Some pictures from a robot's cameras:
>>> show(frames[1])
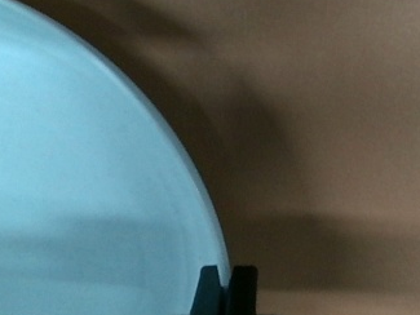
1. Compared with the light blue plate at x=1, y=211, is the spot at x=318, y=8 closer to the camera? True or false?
true
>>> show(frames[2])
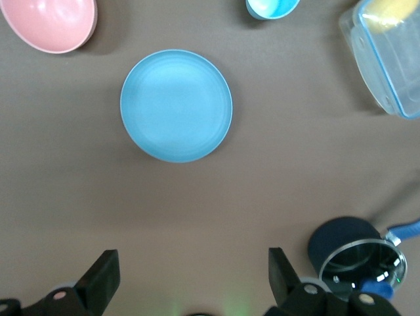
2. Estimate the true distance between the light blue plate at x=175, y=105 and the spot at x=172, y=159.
about 99mm
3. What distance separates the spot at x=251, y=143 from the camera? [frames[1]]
about 158mm
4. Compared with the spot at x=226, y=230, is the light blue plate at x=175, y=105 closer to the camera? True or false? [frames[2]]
true
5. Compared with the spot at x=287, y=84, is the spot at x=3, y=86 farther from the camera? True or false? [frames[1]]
true
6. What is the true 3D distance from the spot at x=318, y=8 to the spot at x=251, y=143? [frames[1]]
about 47mm
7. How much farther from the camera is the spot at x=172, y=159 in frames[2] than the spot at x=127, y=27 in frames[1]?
329mm
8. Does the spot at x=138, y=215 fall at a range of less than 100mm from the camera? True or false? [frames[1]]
false
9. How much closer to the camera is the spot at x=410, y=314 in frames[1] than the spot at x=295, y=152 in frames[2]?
328mm
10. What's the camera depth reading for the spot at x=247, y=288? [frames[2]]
about 619mm
